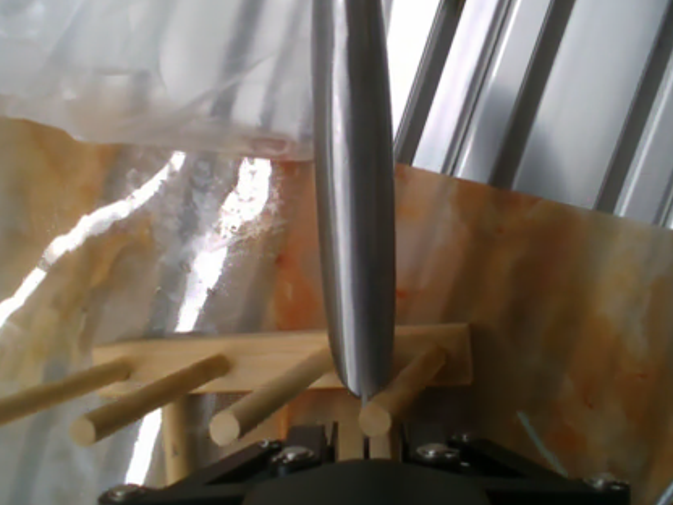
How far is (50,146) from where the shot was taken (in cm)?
32.5

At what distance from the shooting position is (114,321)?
12.75 inches

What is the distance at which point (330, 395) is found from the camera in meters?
0.289

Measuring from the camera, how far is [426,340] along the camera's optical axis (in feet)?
0.904

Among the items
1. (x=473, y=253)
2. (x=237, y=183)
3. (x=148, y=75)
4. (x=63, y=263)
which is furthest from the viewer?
(x=63, y=263)

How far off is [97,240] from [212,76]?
87mm

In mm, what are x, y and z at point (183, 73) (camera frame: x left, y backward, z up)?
(64, -307, 75)

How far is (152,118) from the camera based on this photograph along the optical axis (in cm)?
29.1

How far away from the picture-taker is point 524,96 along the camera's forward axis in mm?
272

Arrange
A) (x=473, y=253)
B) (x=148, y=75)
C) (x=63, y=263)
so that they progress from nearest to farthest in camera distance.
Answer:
1. (x=148, y=75)
2. (x=473, y=253)
3. (x=63, y=263)

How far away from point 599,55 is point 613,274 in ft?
0.265

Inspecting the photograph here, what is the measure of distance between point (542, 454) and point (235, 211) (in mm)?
155

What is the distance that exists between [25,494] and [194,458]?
0.087 m

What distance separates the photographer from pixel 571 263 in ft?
0.882

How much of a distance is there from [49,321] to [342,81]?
232mm

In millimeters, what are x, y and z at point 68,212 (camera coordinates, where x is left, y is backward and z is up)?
(116, -326, 17)

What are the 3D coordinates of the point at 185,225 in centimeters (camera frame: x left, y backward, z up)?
(6.4, -31.2, 1.1)

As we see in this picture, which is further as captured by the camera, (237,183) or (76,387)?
(237,183)

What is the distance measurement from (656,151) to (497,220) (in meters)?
0.062

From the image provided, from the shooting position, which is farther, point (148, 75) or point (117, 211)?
point (117, 211)

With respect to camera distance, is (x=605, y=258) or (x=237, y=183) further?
(x=237, y=183)

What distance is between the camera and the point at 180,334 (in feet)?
1.038

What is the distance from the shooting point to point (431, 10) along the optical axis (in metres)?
0.280
